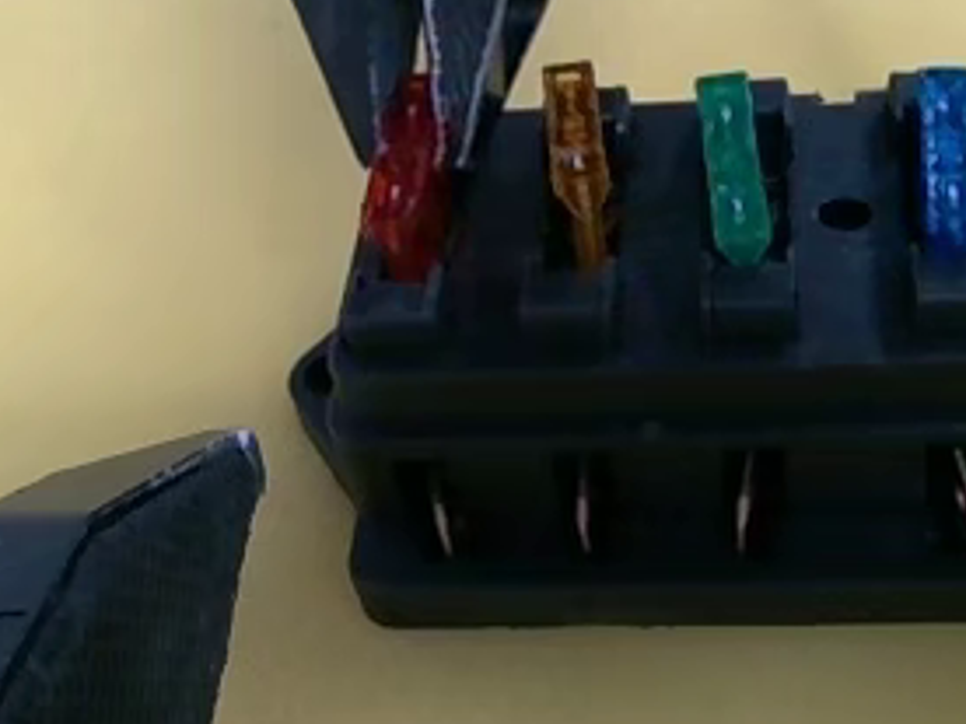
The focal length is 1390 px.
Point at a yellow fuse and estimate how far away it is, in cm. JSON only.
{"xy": [572, 89], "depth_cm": 12.0}
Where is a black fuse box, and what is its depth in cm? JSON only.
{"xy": [852, 424], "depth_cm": 11.8}
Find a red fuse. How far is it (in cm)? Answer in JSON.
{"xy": [407, 187], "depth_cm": 11.8}
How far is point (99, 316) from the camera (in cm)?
15.4
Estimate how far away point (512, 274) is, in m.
0.118
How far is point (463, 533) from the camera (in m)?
0.127
